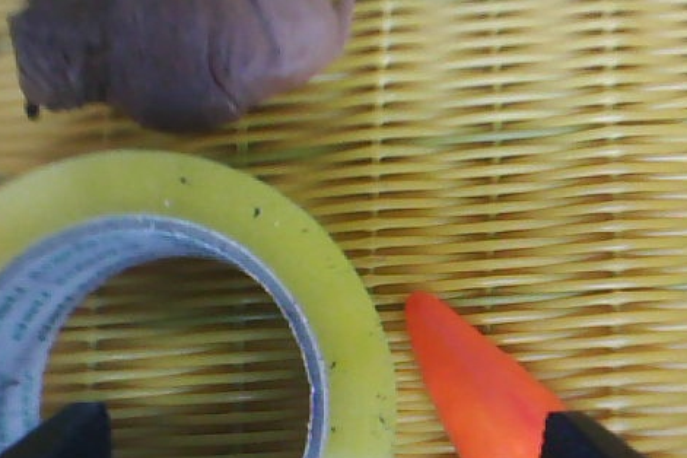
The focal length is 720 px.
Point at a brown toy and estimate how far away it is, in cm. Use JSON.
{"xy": [181, 47], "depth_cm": 18.6}
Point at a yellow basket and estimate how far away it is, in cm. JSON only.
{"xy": [547, 140], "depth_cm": 20.4}
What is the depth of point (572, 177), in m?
0.201
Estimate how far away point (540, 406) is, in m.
0.175
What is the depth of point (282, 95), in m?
0.206
